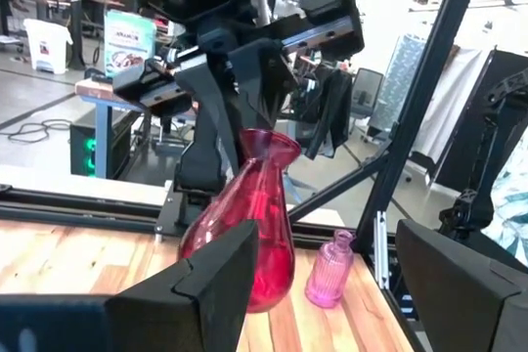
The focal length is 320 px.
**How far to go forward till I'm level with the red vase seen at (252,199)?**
6.5 centimeters in the pointing direction.

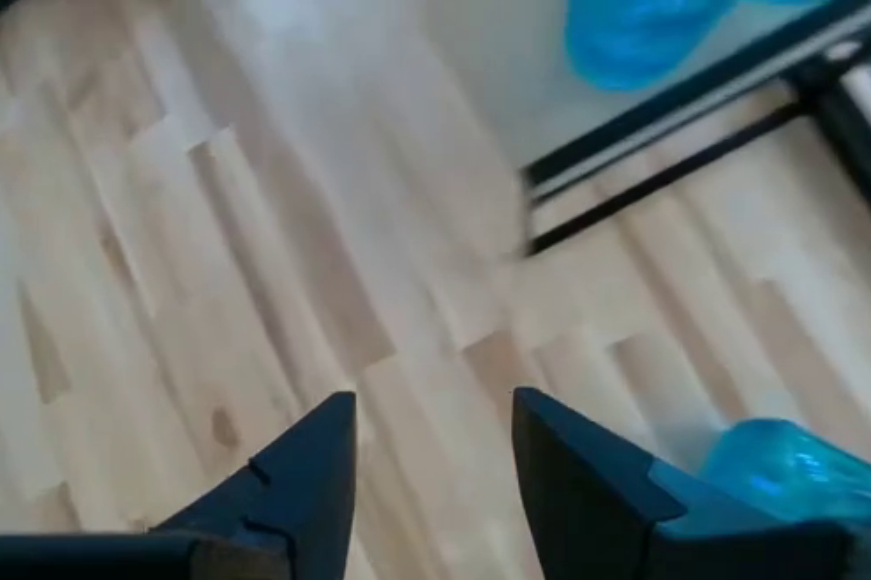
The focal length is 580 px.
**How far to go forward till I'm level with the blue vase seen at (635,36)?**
13.7 centimeters in the pointing direction.

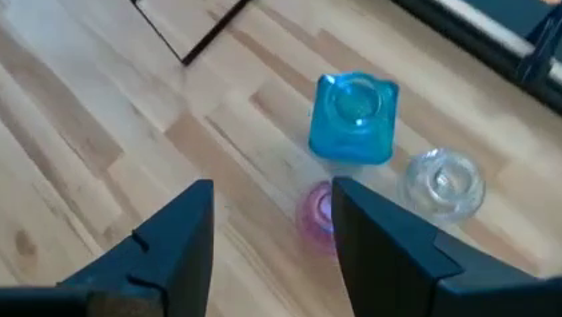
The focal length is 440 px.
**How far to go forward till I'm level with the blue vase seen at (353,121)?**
22.2 centimeters in the pointing direction.

